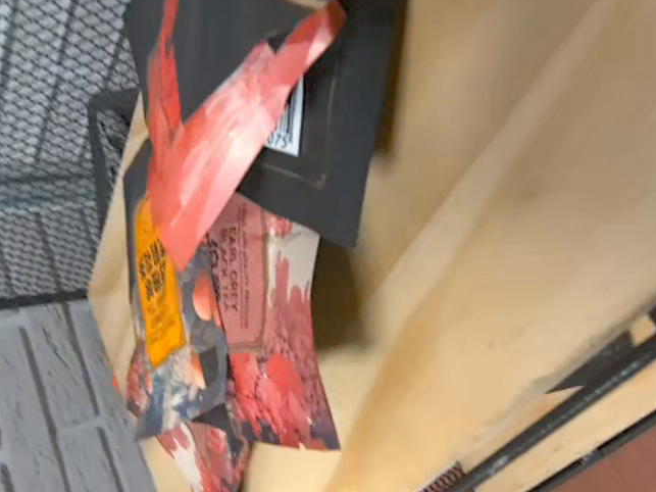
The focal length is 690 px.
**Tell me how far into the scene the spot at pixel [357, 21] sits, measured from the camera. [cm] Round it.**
13 cm

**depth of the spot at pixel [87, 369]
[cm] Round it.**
69 cm

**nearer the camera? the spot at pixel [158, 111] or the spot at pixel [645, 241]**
The spot at pixel [645, 241]

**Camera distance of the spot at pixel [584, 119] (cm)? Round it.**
10 cm

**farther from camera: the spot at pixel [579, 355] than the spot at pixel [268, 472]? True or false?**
False

